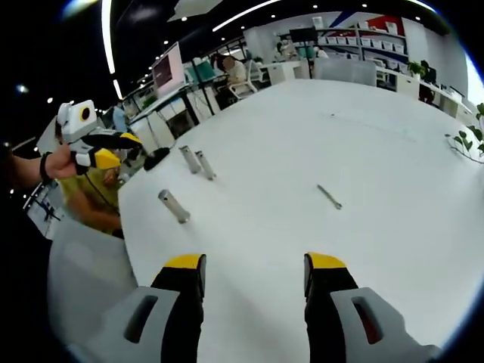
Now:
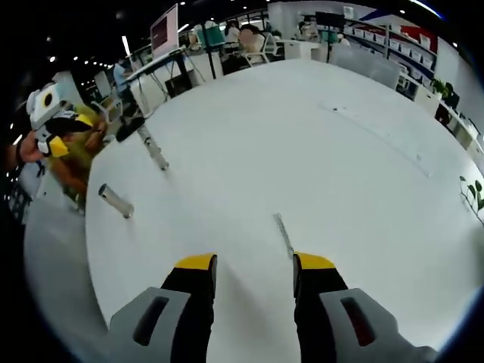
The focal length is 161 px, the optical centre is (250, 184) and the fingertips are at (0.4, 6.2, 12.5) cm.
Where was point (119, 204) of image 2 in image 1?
[179, 207]
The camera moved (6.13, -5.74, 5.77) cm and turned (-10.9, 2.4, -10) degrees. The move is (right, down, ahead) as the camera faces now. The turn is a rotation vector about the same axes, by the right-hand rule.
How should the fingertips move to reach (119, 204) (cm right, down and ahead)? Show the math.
Same point in image 1: (179, 207)
Lens distortion: too large to triangulate
Depth by eye ≈ 16.8 cm
Right of the camera ≈ -18.2 cm
Down from the camera ≈ 2.8 cm
Offset = (right, down, depth) - fingertips = (-18.2, 2.8, 16.8) - (0.4, 6.2, 12.5) = (-18.6, -3.4, 4.3) cm
If I closed now, would that point be between the fingertips? no
